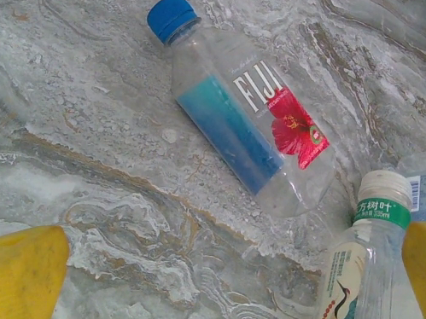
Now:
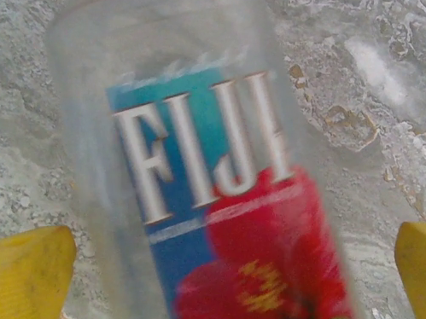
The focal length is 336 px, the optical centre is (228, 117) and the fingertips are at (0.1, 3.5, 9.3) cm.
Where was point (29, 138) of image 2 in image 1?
[126, 96]
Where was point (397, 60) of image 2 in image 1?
[284, 73]
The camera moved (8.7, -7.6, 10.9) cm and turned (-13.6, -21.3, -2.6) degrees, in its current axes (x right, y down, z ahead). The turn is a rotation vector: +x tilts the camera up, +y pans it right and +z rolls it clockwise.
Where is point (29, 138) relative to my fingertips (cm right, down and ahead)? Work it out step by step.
Match in image 1: (126, 96)
Lens distortion: small
With the camera's turn undone = (126, 96) rotated by (13.6, 21.3, 2.6) degrees = (256, 13)
Shift in x = 256 − 29 = 227 px
Pixels from centre = 256 − 228 = 28 px
Depth = (focal length × move right − pixels from centre × move ahead) ÷ shift = (336 × 8.7 − 28 × 10.9) ÷ 227 = (2923.2 − 305.2) ÷ 227 = 2618 ÷ 227 = 11.5 cm
Right of the camera = (x − centre x) × depth ÷ focal length = (29 − 228) × 11.5 ÷ 336 = -6.8 cm
Down from the camera = (y − centre y) × depth ÷ focal length = (138 − 117) × 11.5 ÷ 336 = 0.7 cm
Offset = (right, down, depth) − fingertips = (-6.8, 0.7, 11.5) − (0.1, 3.5, 9.3) = (-6.9, -2.8, 2.2) cm
Between the fingers? no
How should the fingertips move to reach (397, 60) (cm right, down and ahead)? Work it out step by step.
Match in image 1: (284, 73)
Lens distortion: small
With the camera's turn undone = (284, 73) rotated by (13.6, 21.3, 2.6) degrees = (443, -21)
Shift in y = -21 − 60 = -81 px
Pixels from centre = -21 − 117 = -138 px
Depth = (focal length × move down − pixels from centre × move ahead) ÷ shift = (336 × (-7.6) − (-138) × 10.9) ÷ (-81) = (-2553.6 − (-1504.2)) ÷ (-81) = -1049.4 ÷ (-81) = 13.0 cm
Right of the camera = (x − centre x) × depth ÷ focal length = (397 − 228) × 13.0 ÷ 336 = 6.5 cm
Down from the camera = (y − centre y) × depth ÷ focal length = (60 − 117) × 13.0 ÷ 336 = -2.2 cm
Offset = (right, down, depth) − fingertips = (6.5, -2.2, 13.0) − (0.1, 3.5, 9.3) = (6.4, -5.7, 3.7) cm
Between the fingers? no
